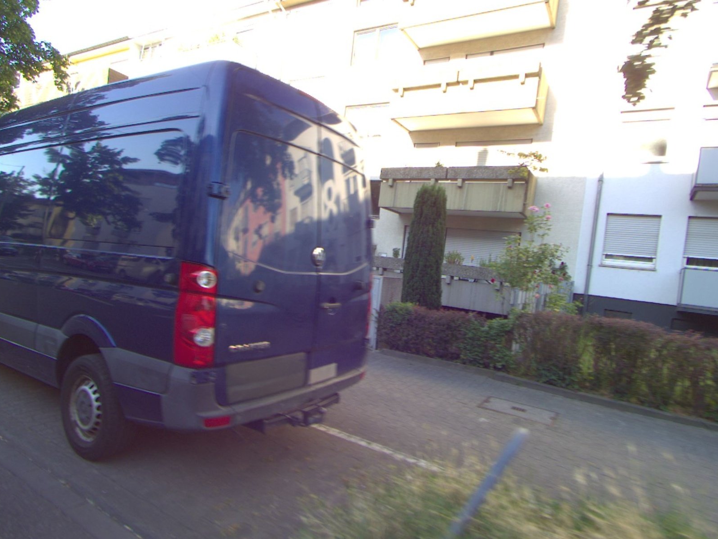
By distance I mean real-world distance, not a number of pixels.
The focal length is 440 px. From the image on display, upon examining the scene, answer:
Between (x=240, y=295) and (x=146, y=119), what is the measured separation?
1.28 meters

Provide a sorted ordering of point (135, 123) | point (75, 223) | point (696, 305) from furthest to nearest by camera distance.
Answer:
point (696, 305)
point (75, 223)
point (135, 123)

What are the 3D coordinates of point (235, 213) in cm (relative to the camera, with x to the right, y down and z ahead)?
(-72, -31, 258)

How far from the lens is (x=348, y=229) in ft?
11.5

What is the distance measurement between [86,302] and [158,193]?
3.07 ft

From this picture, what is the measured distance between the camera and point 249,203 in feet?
8.66

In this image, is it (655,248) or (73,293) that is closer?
(73,293)

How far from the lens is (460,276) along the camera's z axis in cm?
1277

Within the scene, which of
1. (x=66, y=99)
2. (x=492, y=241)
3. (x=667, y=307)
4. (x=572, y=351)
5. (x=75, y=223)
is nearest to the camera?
(x=75, y=223)

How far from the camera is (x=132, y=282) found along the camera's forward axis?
8.99 ft

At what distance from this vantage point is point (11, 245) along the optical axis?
362cm

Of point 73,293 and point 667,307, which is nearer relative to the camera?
point 73,293

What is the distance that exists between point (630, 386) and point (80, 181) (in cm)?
621

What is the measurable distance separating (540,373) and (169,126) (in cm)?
555

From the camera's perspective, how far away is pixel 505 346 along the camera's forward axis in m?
6.36

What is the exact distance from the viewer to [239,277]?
2597mm

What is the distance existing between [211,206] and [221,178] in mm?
160

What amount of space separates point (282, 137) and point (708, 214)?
41.0 ft

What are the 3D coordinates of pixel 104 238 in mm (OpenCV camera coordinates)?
(-1676, -192, 2938)

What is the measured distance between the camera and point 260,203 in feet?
8.96

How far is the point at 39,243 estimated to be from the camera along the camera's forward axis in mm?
3456

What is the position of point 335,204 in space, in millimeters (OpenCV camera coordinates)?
(-171, -471, 3336)

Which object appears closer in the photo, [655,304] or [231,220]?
[231,220]
